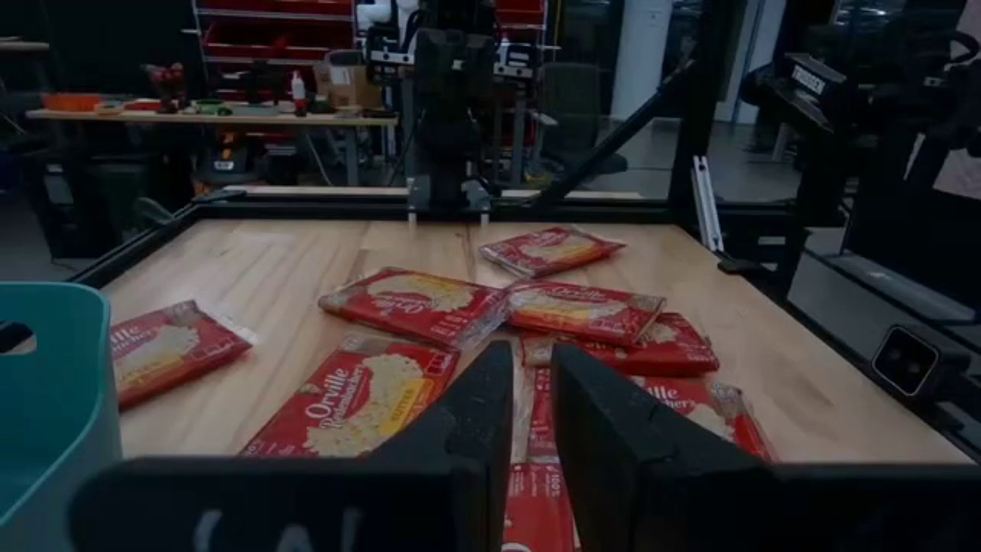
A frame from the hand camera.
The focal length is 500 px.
Q: When the red popcorn bag near (448, 312) is the comparison point, does the basket near (59, 416) sit farther from the camera or closer to it?
A: closer
Q: Keeping the basket near (59, 416) where it is, which way must the red popcorn bag near (448, 312) be moved to reach it, right or left?
A: left
